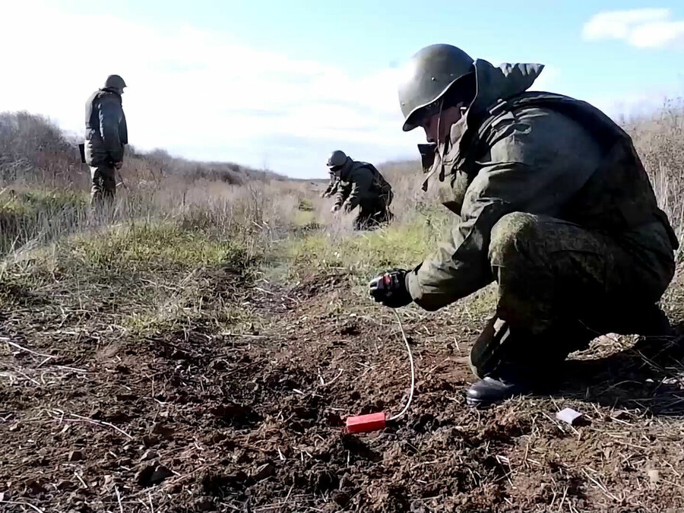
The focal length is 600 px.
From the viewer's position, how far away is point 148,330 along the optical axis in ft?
11.2

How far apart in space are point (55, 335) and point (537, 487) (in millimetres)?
2653

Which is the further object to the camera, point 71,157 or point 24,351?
point 71,157

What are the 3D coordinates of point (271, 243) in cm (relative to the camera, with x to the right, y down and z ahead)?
(-76, -14, 659)

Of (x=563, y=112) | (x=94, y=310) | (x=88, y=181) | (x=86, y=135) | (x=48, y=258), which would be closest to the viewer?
(x=563, y=112)

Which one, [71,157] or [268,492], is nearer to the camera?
[268,492]

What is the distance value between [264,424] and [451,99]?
1.59m

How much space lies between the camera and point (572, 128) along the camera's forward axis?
2211 millimetres

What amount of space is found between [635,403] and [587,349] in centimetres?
62

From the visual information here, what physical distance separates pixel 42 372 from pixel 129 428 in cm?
79

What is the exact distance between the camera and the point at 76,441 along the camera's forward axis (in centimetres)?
214

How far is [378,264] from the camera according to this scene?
522 centimetres

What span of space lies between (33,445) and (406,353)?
1.69 metres

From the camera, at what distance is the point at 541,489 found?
66.5 inches

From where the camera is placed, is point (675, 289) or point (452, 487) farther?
point (675, 289)

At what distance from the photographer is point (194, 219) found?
7260mm

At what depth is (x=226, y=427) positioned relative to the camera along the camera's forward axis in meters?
2.30

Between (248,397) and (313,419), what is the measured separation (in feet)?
1.28

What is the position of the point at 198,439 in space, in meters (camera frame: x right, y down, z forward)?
(-0.50, 0.64, 2.16)

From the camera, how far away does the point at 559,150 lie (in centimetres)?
213

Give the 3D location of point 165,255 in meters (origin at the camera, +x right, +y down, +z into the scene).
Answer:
(-1.53, -0.01, 5.36)

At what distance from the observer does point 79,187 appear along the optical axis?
11023mm

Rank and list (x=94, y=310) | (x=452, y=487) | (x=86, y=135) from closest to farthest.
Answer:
(x=452, y=487) → (x=94, y=310) → (x=86, y=135)
